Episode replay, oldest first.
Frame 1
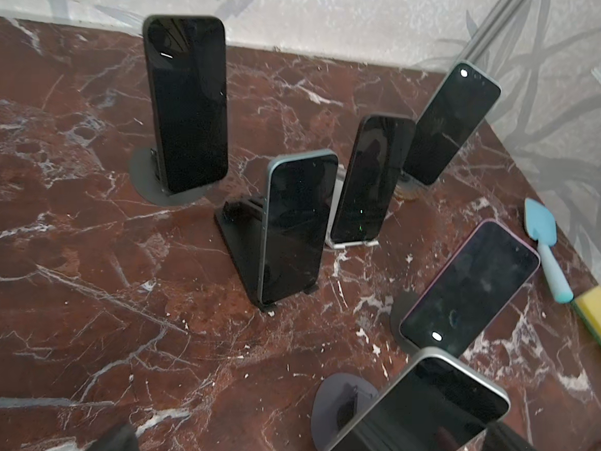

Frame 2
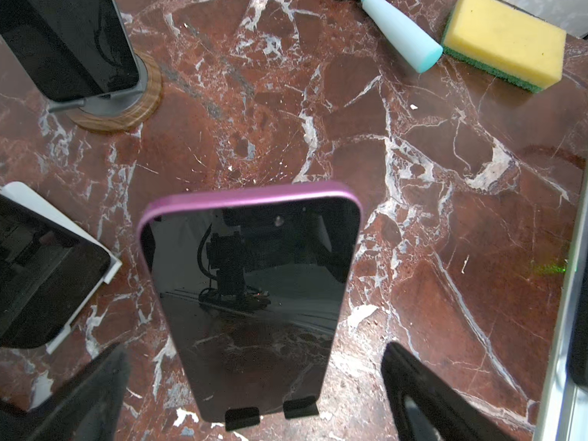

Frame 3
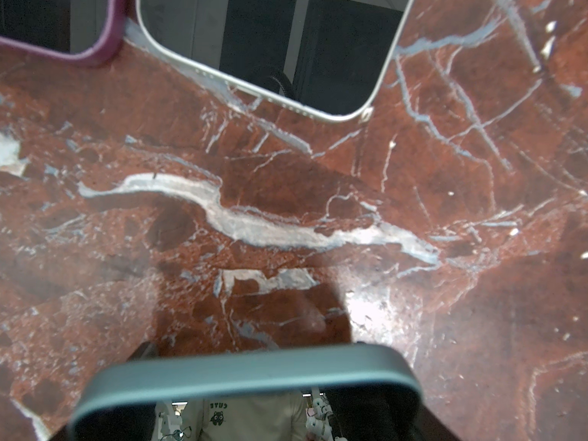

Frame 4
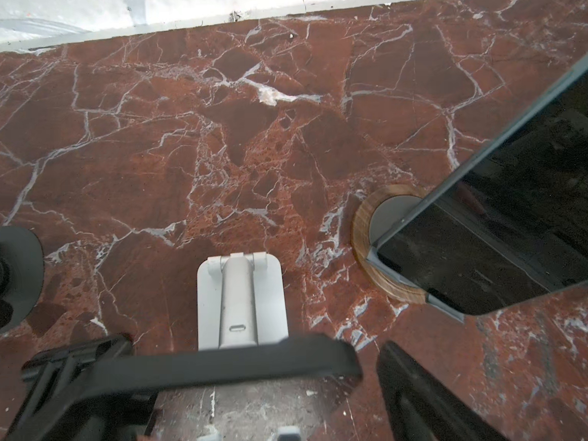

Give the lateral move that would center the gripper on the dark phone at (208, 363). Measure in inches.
left by 0.4 inches
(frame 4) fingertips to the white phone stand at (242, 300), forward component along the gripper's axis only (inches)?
about 2.2 inches
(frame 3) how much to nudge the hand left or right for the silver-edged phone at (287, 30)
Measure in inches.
right by 0.4 inches
